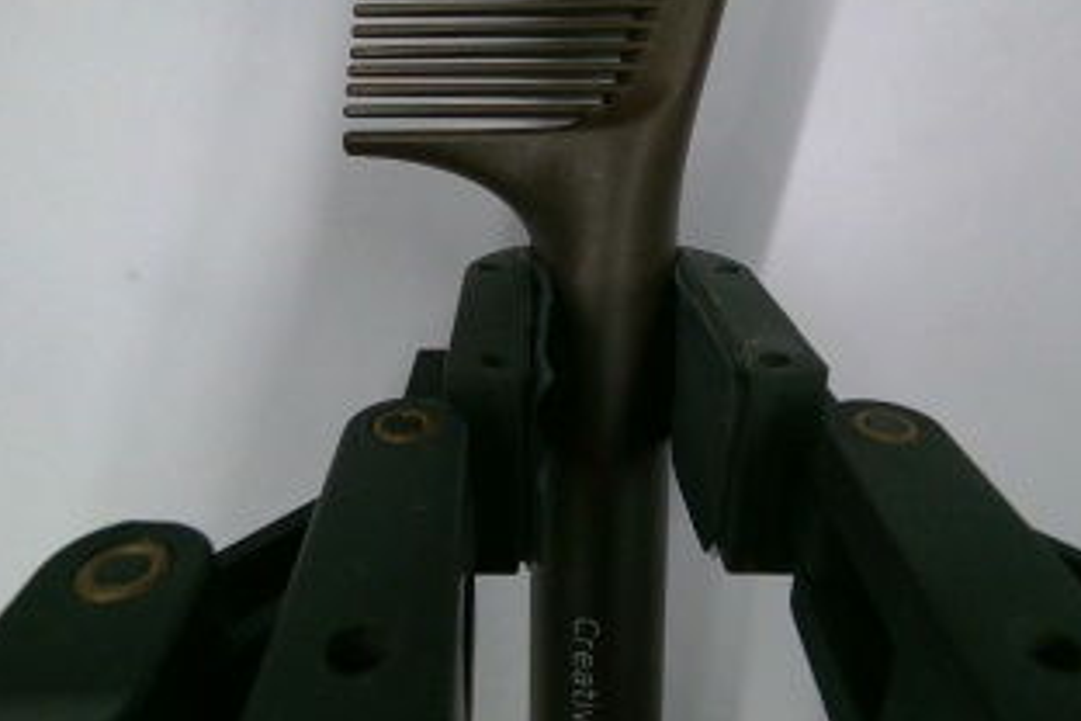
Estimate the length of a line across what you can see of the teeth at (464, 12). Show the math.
Physical span ≈ 4.0 cm
Endpoints: (355, 12), (653, 12)
Span in the image = 653 - 355 = 298 px
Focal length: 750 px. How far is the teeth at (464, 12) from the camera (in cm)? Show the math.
Distance from the camera = focal length * physical span / span in the image = 750 * 4.0 / 298 = 10.1 cm
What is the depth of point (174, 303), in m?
0.14
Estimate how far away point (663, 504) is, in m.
0.10
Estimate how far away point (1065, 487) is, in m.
0.13
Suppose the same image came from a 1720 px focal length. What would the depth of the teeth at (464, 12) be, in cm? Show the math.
Distance from the camera = focal length * physical span / span in the image = 1720 * 4.0 / 298 = 23.1 cm
